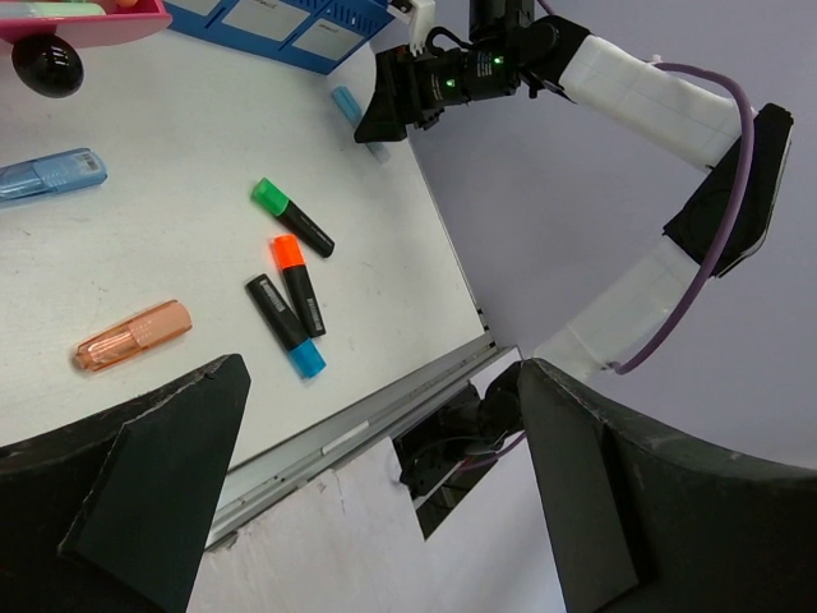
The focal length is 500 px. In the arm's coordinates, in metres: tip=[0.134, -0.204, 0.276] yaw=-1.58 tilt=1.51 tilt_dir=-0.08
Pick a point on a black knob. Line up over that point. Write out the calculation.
Black knob: pixel (46, 63)
Where the gripper would land: (34, 496)
Error right in the image ≈ -0.105 m (as if seen from straight overhead; perspective puts the point's pixel right of the landing spot)
Error up in the image ≈ 0.171 m
Image right, in the arm's axes = (cos(yaw), sin(yaw)) = (cos(-1.58), sin(-1.58)) = (-0.009, -1.000)
Image up, in the arm's axes = (-sin(yaw), cos(yaw)) = (1.000, -0.009)
Move = error right · image right + error up · image up = -0.105 · (-0.009, -1.000) + 0.171 · (1.000, -0.009) = (0.172, 0.103) m
Target = tip + move = (0.134, -0.204) + (0.172, 0.103) = (0.306, -0.101) m
Distance to move = √(0.172² + 0.103²) = 0.200 m
Lined up before moving (within 0.02 m)? 0.200 ≥ 0.02, so no
